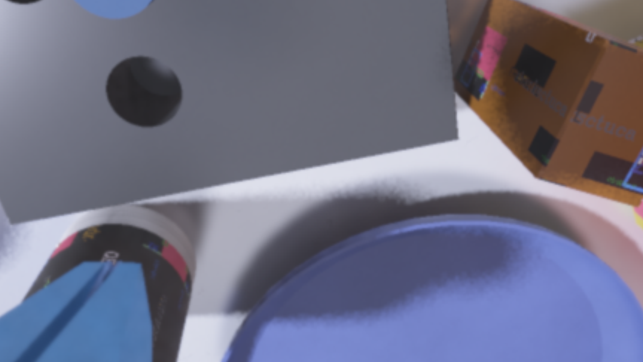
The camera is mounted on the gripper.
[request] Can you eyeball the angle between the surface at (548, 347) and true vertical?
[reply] About 90 deg.
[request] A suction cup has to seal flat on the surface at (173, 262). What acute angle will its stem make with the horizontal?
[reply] About 0 deg.
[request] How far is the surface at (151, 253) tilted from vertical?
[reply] About 0 deg.
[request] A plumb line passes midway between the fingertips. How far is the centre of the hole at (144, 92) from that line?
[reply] About 1.9 cm.
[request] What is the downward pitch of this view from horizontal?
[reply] About 63 deg.
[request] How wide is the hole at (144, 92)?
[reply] About 2.4 cm.
